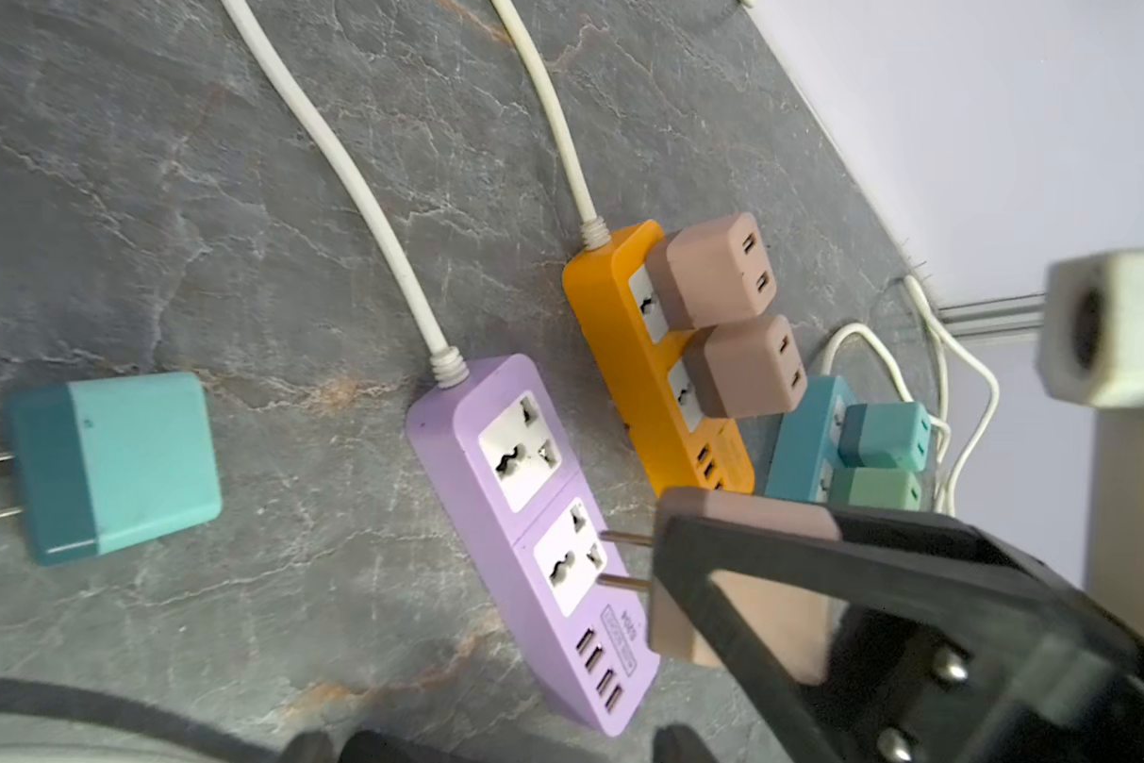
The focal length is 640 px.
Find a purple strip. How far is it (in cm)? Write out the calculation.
Pixel: (530, 536)
Opposite edges: (462, 381), (626, 727)
Span in the image = sqrt((626 - 462)^2 + (727 - 381)^2) = 383 px
True span: about 16.2 cm
Depth = focal length * true span / span in the image = 640 * 16.2 / 383 = 27.1 cm
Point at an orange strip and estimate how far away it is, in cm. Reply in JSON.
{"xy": [653, 369], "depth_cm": 30.7}
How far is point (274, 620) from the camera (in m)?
0.214
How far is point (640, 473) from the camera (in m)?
0.346
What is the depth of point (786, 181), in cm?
48.3
